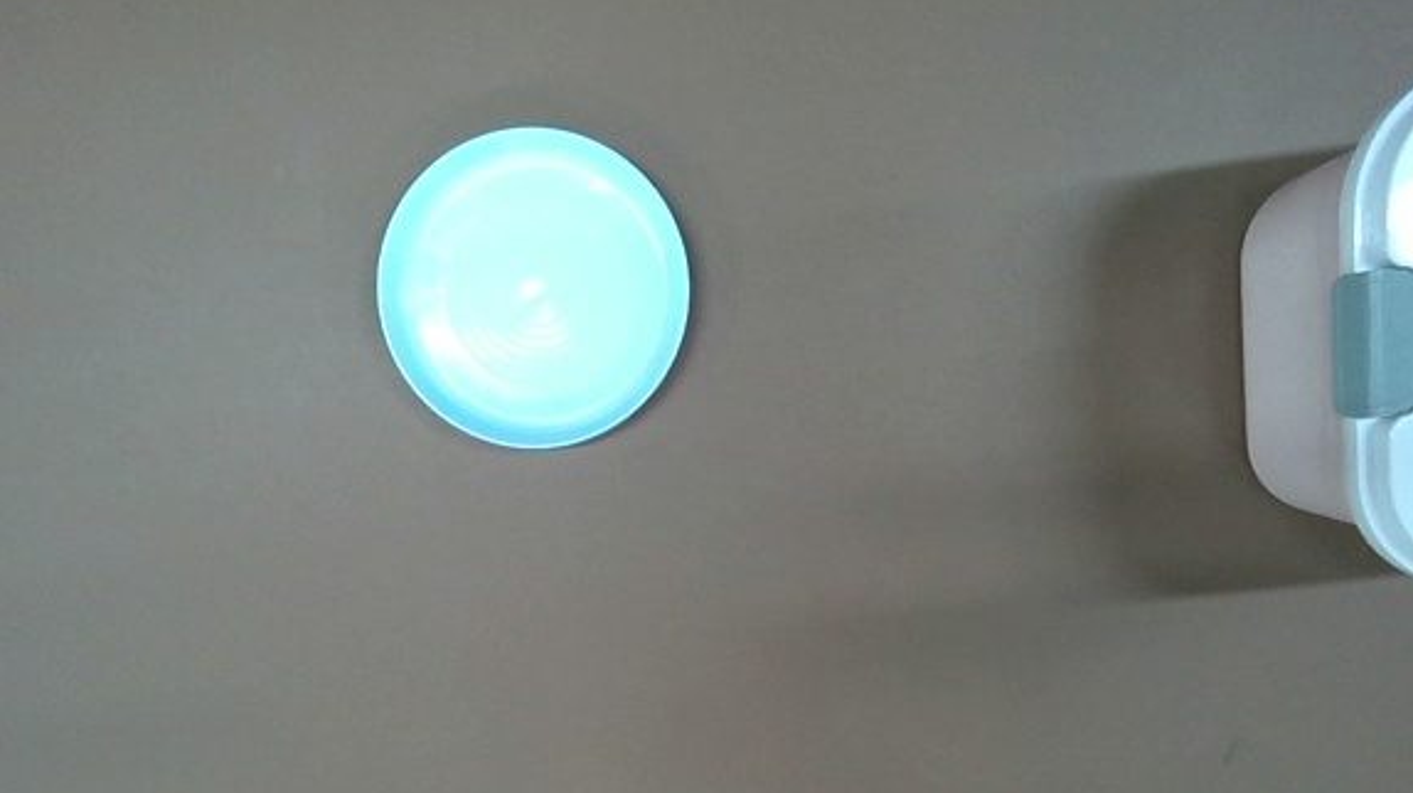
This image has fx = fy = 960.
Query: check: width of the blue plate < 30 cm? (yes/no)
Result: yes
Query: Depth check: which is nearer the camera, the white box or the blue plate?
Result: the white box
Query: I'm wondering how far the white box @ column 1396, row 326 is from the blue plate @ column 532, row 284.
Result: 43.8 cm
